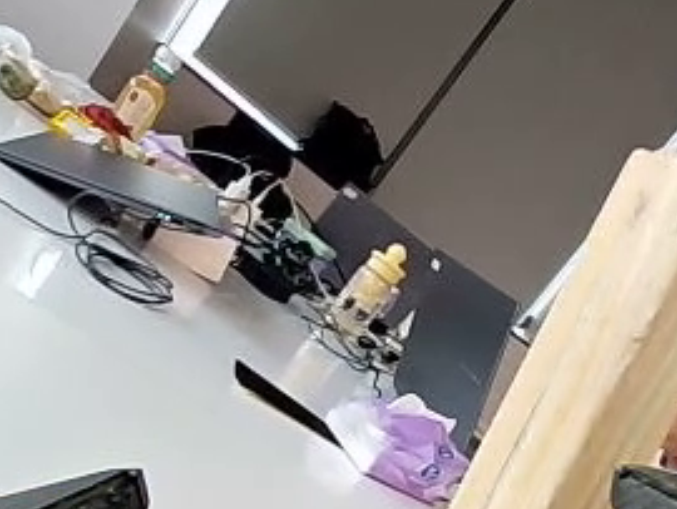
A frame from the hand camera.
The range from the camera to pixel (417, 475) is 69.4 centimeters.
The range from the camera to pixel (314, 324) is 123.2 centimeters.
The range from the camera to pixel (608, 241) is 16.2 centimeters.
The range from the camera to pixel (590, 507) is 14.3 centimeters.
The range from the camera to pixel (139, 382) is 51.7 centimeters.
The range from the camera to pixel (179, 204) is 91.7 centimeters.
